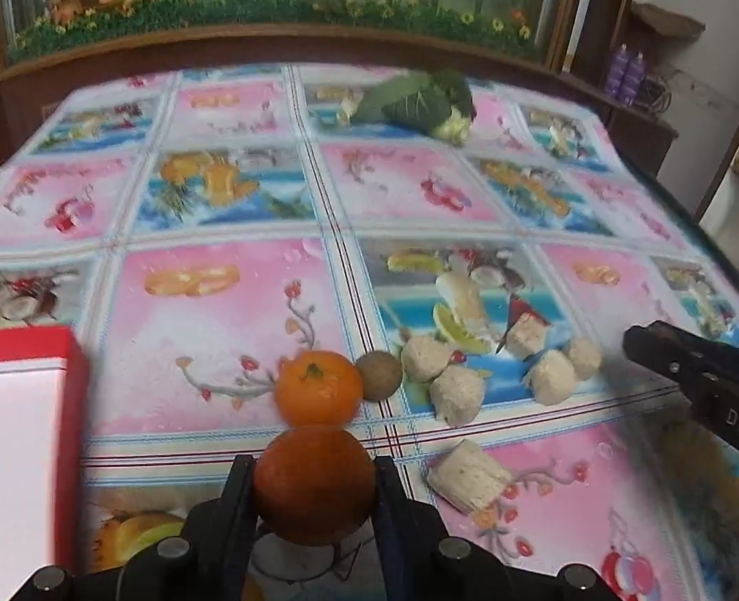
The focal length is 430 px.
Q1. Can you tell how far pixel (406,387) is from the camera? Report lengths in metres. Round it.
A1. 0.20

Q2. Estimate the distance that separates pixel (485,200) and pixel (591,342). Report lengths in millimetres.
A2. 152

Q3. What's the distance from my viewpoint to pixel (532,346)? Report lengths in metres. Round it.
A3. 0.21

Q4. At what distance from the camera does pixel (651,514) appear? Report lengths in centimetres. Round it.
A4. 17

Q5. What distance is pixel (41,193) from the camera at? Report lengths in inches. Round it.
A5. 10

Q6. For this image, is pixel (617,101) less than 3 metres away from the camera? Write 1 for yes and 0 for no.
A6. 1

